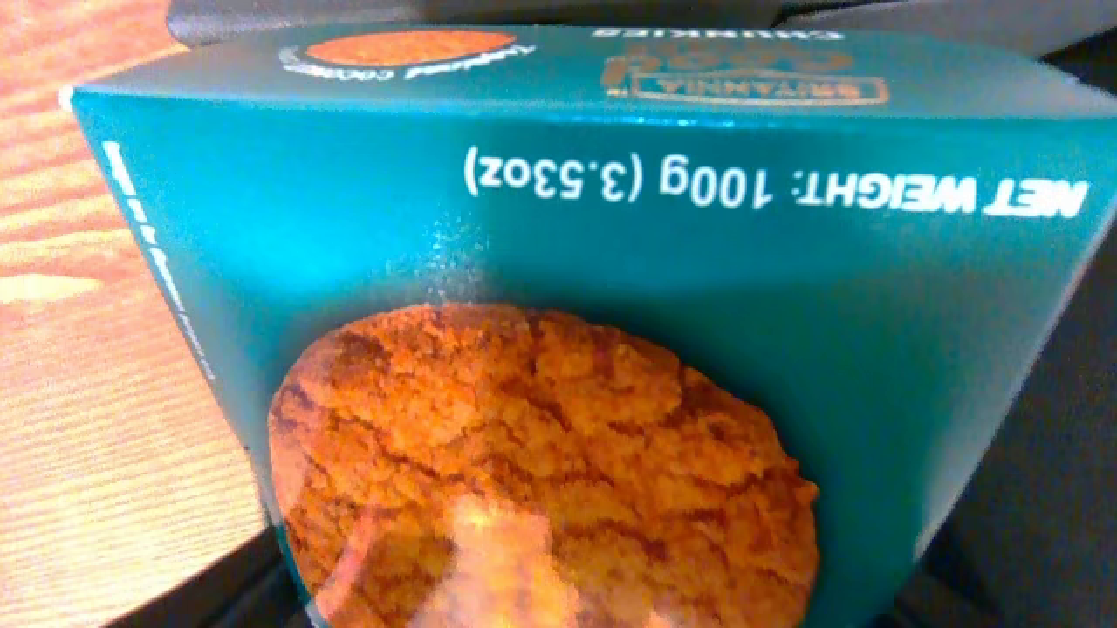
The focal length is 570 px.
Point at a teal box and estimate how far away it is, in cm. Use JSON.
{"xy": [808, 201], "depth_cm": 4.4}
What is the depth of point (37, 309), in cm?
21.5
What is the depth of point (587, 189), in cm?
4.6
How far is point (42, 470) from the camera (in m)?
0.226
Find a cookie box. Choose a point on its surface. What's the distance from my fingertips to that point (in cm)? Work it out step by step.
Where the fingertips would meet: at (557, 515), depth ≈ 9.5 cm
Cookie box: at (618, 285), depth ≈ 5.0 cm
Forward = object depth − fingertip depth = 5.0 − 9.5 = -4.5 cm
Right of the fingertips ≈ 0.6 cm
Down from the fingertips ≈ -3.6 cm
Distance = √(forward² + right² + down²) = √((-4.5)² + 0.6² + (-3.6)²) = 5.8 cm
